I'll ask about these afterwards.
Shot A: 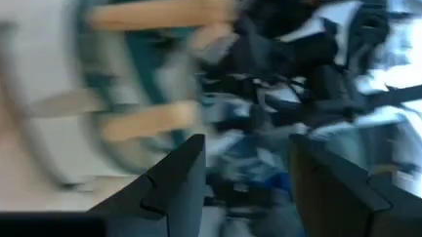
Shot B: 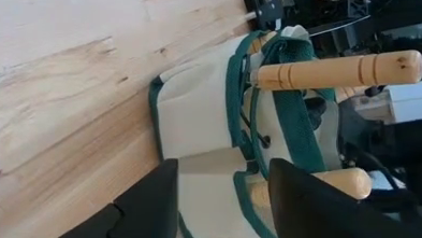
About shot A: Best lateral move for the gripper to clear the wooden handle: right.
